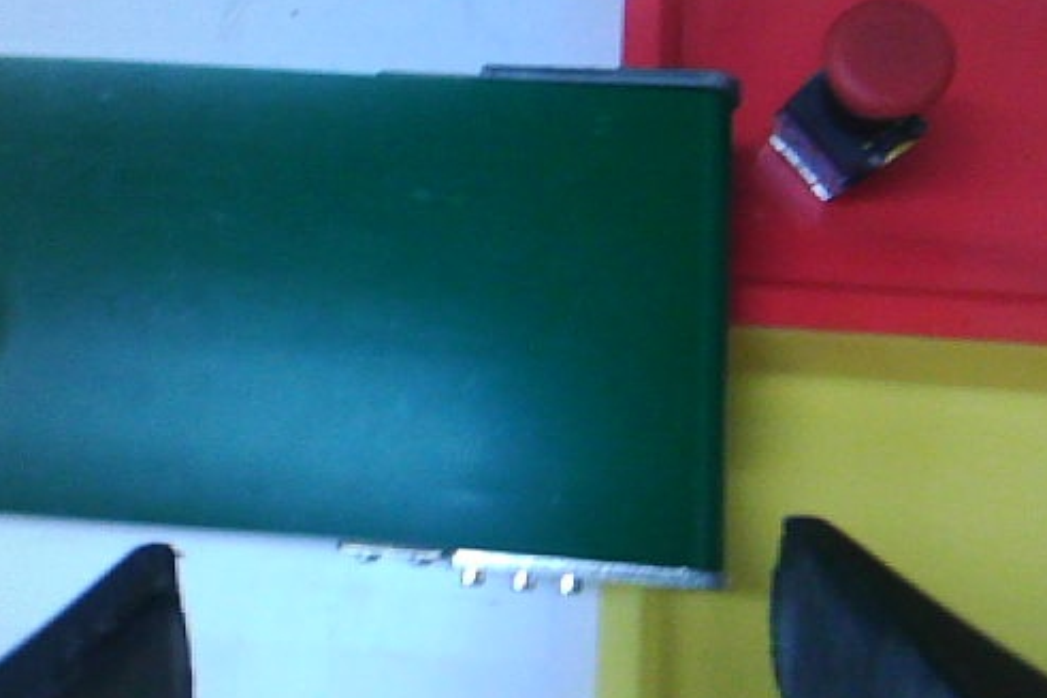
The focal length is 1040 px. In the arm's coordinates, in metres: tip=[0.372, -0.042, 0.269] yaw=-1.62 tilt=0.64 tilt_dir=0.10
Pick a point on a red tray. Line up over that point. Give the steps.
Red tray: pixel (1013, 227)
Spot straight below the gripper: (567, 618)
Offset right in the image ≈ 0.164 m
Offset up in the image ≈ 0.129 m
Image right, in the arm's axes = (cos(yaw), sin(yaw)) = (cos(-1.62), sin(-1.62)) = (-0.049, -0.999)
Image up, in the arm's axes = (-sin(yaw), cos(yaw)) = (0.999, -0.049)
Move = offset right · image right + offset up · image up = 0.164 · (-0.049, -0.999) + 0.129 · (0.999, -0.049) = (0.121, -0.170) m
Target = tip + move = (0.372, -0.042) + (0.121, -0.170) = (0.493, -0.212) m
Distance to move = √(0.121² + (-0.170)²) = 0.209 m
Lined up already (within 0.02 m)? 0.209 ≥ 0.02, so no
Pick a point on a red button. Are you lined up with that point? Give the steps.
Red button: pixel (890, 50)
Spot straight below the gripper: (567, 618)
Offset right in the image ≈ 0.106 m
Offset up in the image ≈ 0.159 m
Image right, in the arm's axes = (cos(yaw), sin(yaw)) = (cos(-1.62), sin(-1.62)) = (-0.049, -0.999)
Image up, in the arm's axes = (-sin(yaw), cos(yaw)) = (0.999, -0.049)
Move = offset right · image right + offset up · image up = 0.106 · (-0.049, -0.999) + 0.159 · (0.999, -0.049) = (0.154, -0.114) m
Target = tip + move = (0.372, -0.042) + (0.154, -0.114) = (0.526, -0.156) m
Distance to move = √(0.154² + (-0.114)²) = 0.192 m
Lined up (within 0.02 m)? 0.192 ≥ 0.02, so no
